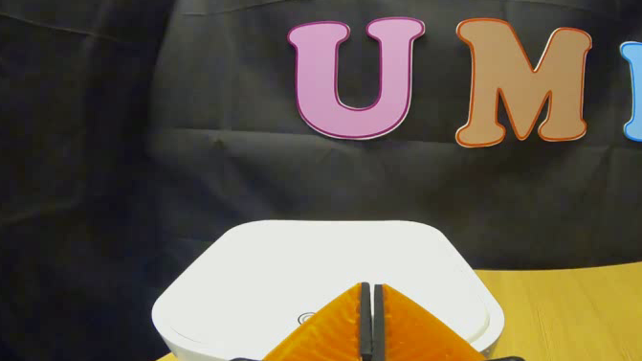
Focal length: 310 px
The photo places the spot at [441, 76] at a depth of 52 centimetres.
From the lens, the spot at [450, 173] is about 58 centimetres away.
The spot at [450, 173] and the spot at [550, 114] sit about 26 centimetres from each other.
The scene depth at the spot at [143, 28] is 58 centimetres.
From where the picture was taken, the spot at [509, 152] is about 52 centimetres away.
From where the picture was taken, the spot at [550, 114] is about 47 centimetres away.
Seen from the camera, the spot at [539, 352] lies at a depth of 30 centimetres.
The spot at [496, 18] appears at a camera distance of 45 centimetres.
